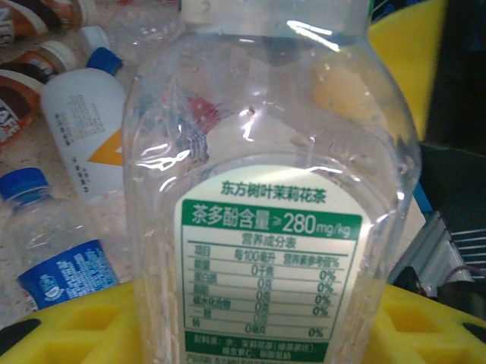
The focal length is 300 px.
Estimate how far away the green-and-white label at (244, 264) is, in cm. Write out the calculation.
True span ≈ 3.2 cm
Edges: (177, 264), (358, 264)
Apparent span = 358 - 177 = 181 px
Distance = focal length × true span / apparent span = 300 × 3.2 / 181 = 5.3 cm
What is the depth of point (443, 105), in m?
0.131
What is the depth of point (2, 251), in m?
0.223
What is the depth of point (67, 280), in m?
0.194
